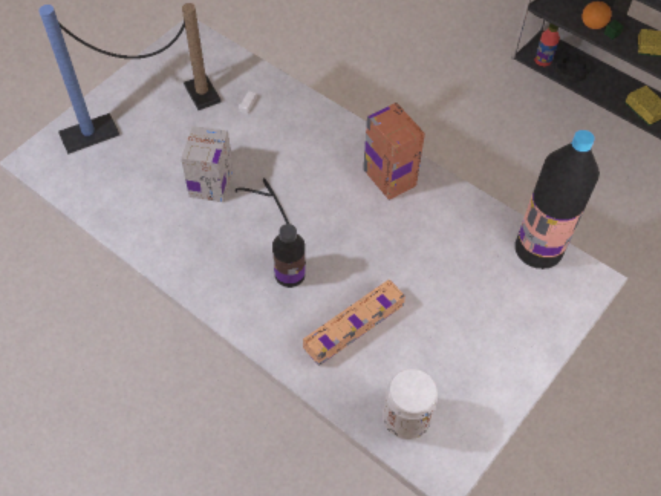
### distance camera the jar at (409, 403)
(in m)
Approximately 1.28 m.

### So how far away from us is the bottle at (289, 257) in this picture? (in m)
Approximately 1.43 m.

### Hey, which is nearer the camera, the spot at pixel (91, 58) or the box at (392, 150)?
The box at (392, 150).

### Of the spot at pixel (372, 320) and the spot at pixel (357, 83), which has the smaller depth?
The spot at pixel (372, 320).

